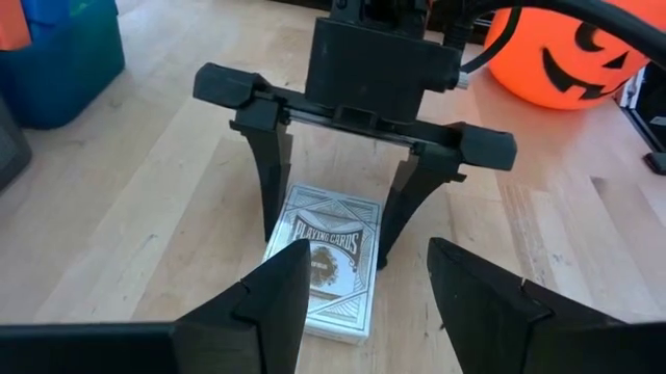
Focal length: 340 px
Query: Compute the lateral displacement of the blue bin near 56,73 from the center of the fingertips.
Result: 21.0 cm left
Query: Would the hand remain short of the blue bin near 56,73 following a 30 cm forward move along its axis? Return a boolean.
Result: false
Query: In the end effector frame, what up/down move lines me up with the blue bin near 56,73?
Result: 5.3 cm up
